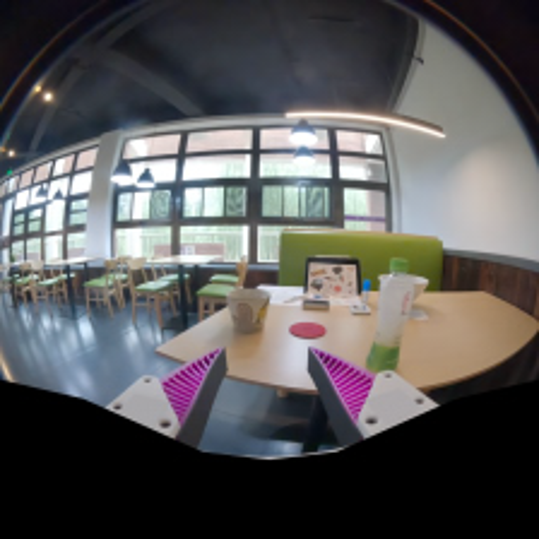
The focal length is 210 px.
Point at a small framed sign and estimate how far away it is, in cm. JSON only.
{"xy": [323, 275], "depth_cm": 85.5}
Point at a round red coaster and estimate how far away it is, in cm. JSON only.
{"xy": [306, 330], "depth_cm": 47.4}
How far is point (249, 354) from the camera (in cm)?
37.0
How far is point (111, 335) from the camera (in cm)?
170.4
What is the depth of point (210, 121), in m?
2.731
